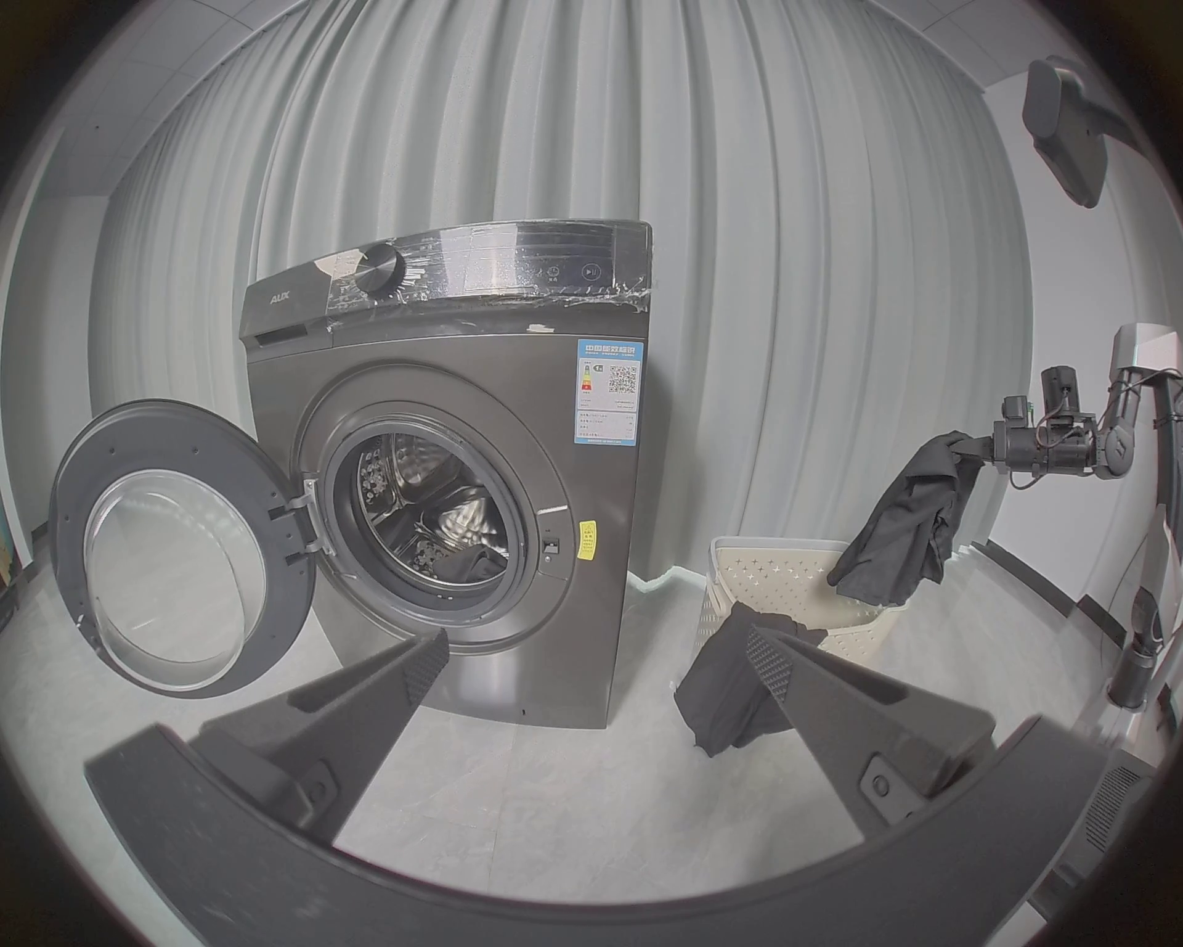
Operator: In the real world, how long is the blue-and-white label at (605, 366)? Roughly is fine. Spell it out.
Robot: Four inches
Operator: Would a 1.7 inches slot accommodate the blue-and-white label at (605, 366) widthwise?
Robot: No
